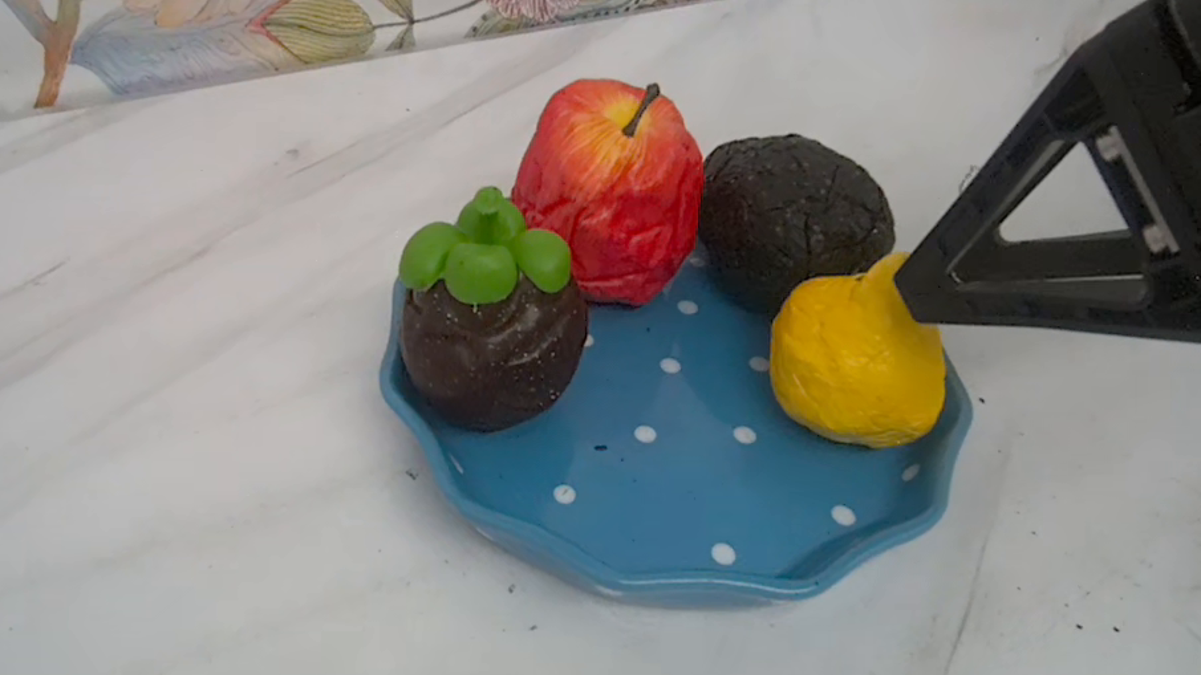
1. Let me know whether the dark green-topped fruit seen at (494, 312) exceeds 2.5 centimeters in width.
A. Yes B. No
A
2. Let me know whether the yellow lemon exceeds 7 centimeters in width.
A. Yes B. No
B
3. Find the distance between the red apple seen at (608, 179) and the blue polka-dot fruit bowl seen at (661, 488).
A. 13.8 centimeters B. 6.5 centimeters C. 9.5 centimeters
C
